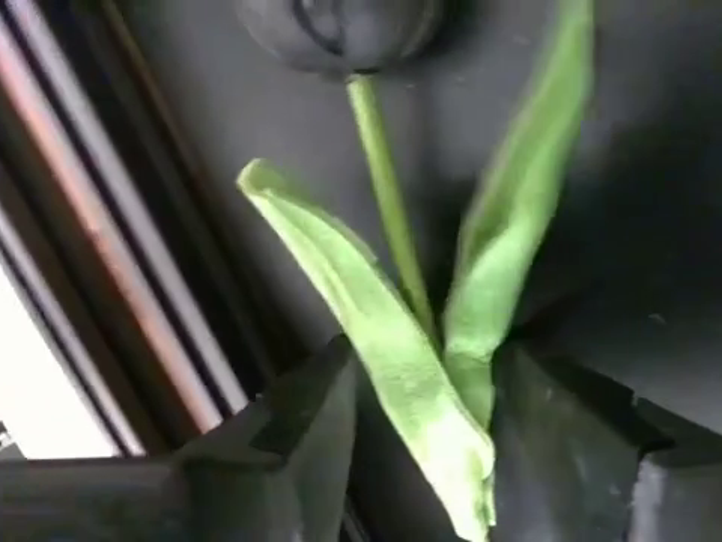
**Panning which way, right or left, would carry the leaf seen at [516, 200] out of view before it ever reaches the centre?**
Left.

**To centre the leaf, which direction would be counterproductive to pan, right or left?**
Left.

